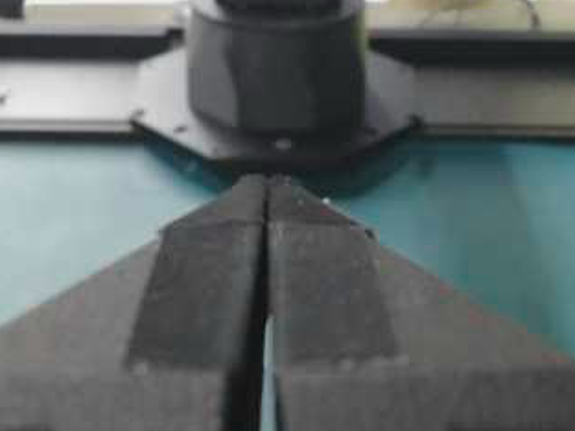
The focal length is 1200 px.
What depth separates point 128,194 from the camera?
0.637 metres

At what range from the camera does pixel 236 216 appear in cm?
13.4

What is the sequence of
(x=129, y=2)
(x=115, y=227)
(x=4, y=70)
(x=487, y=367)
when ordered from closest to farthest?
(x=487, y=367)
(x=115, y=227)
(x=4, y=70)
(x=129, y=2)

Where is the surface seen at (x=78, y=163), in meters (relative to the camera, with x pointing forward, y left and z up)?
(0.667, 0.117, 0.029)

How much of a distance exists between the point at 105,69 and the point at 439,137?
0.232 m

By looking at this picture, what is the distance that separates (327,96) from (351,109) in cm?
2.4

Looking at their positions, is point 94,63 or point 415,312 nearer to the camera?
point 415,312

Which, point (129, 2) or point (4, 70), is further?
point (129, 2)

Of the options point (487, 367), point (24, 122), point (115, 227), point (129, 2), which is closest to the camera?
point (487, 367)

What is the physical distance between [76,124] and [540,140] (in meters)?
0.269

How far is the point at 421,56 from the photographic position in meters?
0.793

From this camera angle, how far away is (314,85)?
0.630m

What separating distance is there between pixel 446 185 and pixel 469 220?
0.117 ft

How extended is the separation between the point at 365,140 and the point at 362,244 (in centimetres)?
52.9

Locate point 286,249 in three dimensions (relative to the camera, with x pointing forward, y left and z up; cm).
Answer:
(12.3, 0.0, -0.3)

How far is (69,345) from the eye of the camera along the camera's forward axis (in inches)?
3.77

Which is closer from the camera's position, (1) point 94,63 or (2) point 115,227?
(2) point 115,227

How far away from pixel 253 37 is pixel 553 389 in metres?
0.535

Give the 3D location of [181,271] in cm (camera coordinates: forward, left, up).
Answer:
(11.5, 1.0, -0.5)

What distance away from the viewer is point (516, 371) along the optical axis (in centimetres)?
9.0

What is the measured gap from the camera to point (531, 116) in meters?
0.718

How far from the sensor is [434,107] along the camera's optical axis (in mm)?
729

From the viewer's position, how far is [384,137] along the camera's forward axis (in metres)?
0.657
